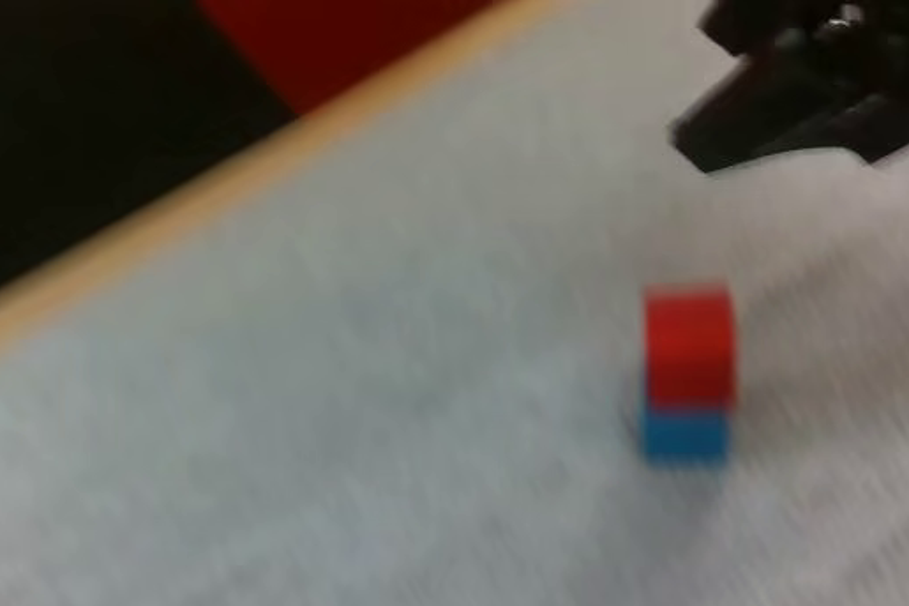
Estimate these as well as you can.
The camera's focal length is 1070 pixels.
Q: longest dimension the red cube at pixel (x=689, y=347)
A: 5.8 cm
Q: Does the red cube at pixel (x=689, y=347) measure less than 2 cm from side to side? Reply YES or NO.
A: NO
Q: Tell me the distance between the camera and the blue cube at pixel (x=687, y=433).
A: 51.7 cm
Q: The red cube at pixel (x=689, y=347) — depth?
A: 48.8 cm
